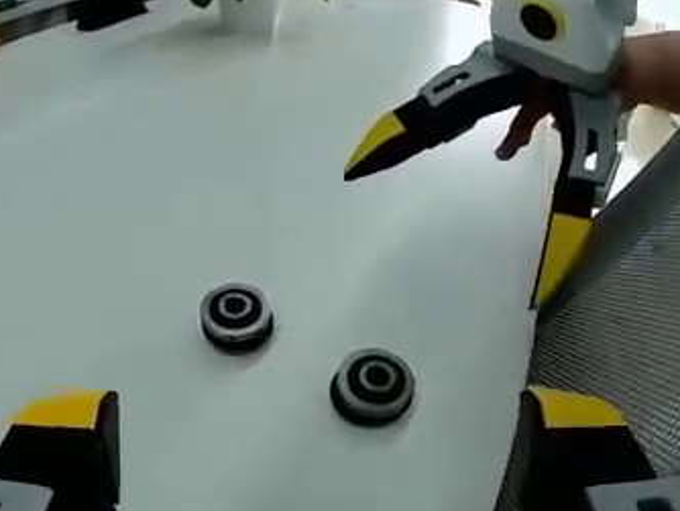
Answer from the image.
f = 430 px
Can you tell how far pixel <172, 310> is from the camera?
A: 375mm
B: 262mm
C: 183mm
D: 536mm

B: 262mm

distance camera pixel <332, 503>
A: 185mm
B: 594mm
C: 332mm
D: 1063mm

A: 185mm

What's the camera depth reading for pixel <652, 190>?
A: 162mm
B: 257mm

B: 257mm

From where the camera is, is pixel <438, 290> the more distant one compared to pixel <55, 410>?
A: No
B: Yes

B: Yes

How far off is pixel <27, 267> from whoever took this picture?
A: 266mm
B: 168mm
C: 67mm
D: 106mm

A: 266mm

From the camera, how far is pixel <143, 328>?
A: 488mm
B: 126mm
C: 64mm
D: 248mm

D: 248mm

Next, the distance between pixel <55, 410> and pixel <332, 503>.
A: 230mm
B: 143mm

B: 143mm

